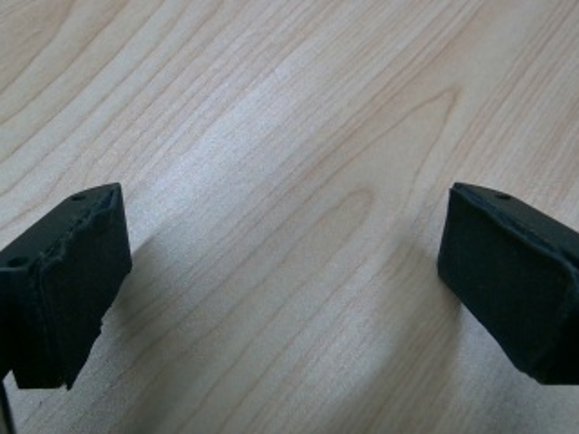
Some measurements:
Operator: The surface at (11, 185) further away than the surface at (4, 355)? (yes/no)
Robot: Yes
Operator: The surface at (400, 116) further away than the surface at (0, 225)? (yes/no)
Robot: Yes
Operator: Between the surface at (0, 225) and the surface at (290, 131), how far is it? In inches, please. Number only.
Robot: 3.3
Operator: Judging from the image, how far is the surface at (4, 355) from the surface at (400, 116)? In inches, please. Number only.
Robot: 4.5
